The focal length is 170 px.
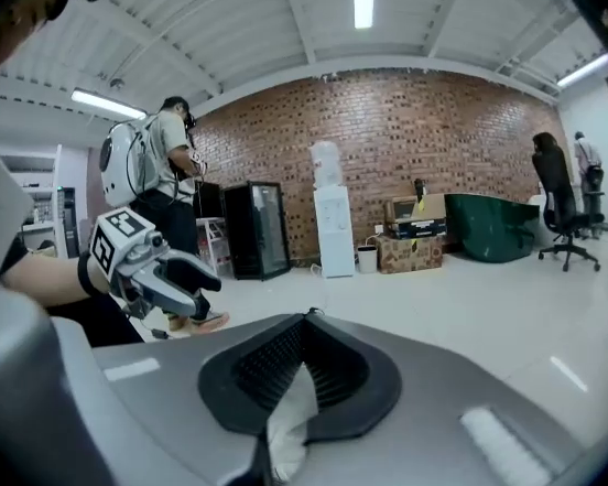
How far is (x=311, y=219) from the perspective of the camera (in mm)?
1965

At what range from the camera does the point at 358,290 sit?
4.147 feet

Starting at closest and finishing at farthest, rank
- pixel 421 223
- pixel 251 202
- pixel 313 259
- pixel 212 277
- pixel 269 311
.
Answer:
1. pixel 212 277
2. pixel 269 311
3. pixel 421 223
4. pixel 251 202
5. pixel 313 259

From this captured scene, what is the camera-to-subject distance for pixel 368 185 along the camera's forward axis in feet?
5.745

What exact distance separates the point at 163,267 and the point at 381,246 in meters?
1.553

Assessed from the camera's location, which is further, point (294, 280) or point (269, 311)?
point (294, 280)

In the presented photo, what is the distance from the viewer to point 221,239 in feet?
6.457

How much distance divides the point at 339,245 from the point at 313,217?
59.1 cm

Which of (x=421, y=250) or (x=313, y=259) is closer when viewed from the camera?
(x=421, y=250)

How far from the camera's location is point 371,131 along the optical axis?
1.615m

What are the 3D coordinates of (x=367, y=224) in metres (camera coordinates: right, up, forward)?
(0.731, 0.213, 1.834)

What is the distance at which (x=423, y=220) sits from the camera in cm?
134.2

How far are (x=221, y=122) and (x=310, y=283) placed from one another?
2.508 meters

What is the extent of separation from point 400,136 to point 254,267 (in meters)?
2.264

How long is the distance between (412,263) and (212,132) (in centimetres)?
309.1

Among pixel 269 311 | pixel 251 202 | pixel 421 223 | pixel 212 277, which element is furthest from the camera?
pixel 251 202

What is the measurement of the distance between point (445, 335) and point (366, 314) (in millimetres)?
452

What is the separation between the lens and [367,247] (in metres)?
1.739

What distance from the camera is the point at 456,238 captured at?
1.524m

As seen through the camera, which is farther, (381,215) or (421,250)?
(381,215)

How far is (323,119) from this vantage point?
1692 mm

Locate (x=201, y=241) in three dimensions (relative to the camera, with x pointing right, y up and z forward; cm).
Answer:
(-125.5, 0.3, 183.6)

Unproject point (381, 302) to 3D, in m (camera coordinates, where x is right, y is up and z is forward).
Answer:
(0.520, -0.405, 1.030)
